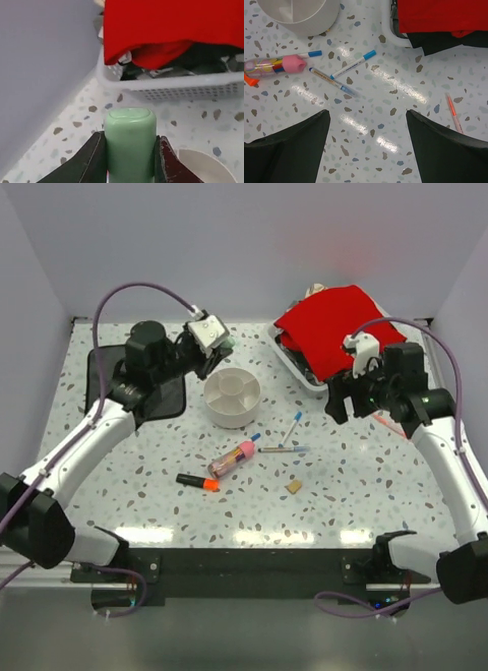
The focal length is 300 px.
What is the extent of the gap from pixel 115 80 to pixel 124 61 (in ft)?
0.182

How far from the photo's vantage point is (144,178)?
0.457 ft

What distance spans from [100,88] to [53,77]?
0.307ft

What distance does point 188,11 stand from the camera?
0.396m

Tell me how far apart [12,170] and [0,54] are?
0.212m

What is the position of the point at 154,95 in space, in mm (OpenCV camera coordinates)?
(56, 8, 497)

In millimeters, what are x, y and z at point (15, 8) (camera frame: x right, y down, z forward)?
(-168, -132, 485)

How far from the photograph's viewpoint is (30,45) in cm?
52.9

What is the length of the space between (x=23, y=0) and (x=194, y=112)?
33.3 centimetres

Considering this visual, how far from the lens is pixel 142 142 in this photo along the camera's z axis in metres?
0.132

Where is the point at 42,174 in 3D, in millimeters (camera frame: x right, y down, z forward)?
(-138, 146, 528)

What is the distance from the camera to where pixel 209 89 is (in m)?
0.449

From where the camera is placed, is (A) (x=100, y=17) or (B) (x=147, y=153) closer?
(B) (x=147, y=153)

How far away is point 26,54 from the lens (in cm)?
53.1

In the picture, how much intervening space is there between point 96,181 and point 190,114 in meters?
0.411

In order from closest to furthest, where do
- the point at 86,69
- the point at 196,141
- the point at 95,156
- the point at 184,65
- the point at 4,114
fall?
the point at 95,156
the point at 184,65
the point at 196,141
the point at 4,114
the point at 86,69

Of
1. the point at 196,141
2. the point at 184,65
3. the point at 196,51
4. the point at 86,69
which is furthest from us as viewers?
the point at 86,69

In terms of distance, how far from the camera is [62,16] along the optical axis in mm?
554

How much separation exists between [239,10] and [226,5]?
0.058ft

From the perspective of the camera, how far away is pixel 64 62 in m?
0.598

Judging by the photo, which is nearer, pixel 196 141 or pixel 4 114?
pixel 196 141

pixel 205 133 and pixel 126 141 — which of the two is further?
pixel 205 133

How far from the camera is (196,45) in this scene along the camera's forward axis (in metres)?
0.383
